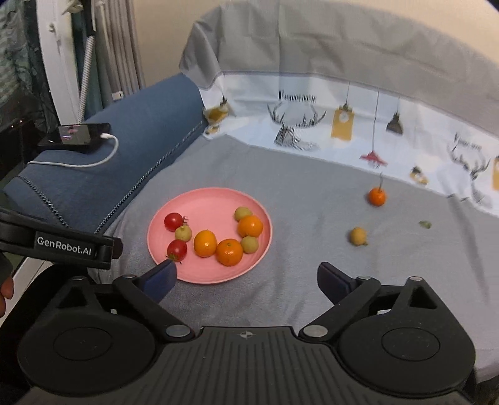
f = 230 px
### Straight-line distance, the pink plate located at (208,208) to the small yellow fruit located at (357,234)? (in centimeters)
26.2

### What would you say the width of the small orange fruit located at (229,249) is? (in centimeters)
3.8

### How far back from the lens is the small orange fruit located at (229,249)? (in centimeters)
32.4

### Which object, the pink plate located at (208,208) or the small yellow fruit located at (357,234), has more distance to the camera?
pink plate

